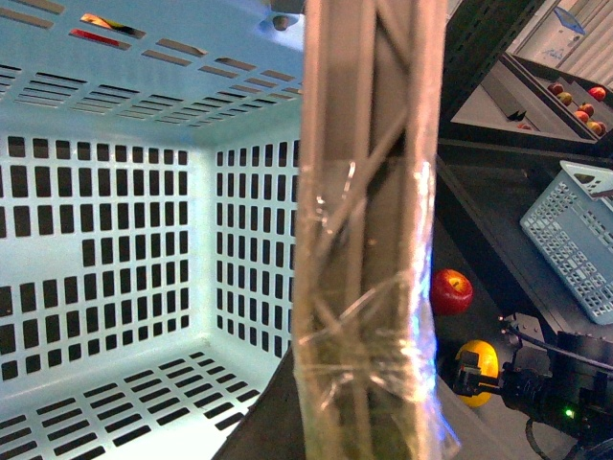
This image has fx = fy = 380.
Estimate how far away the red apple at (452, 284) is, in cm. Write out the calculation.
Physical span: about 8.3 cm
Endpoints: (452, 269), (452, 314)
Span in pixels = 314 - 269 = 45 px
Distance = focal length * physical span / span in pixels = 380 * 8.3 / 45 = 70.1 cm
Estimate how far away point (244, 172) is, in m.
0.33
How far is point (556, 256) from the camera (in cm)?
97.6
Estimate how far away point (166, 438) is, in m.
0.26
